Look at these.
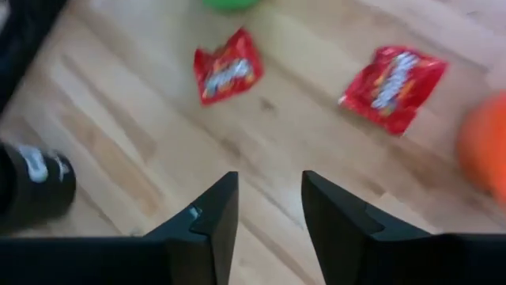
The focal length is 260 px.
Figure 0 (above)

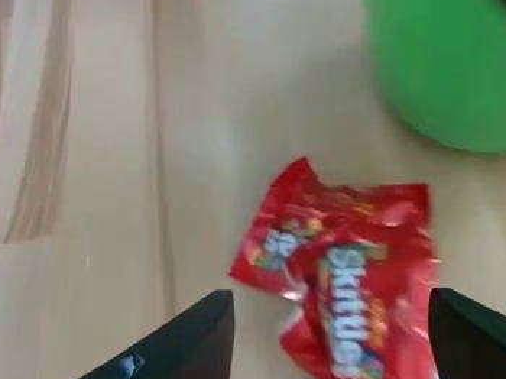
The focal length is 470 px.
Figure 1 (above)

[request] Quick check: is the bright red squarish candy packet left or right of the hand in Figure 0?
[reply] Right
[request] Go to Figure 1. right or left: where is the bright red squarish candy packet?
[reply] Right
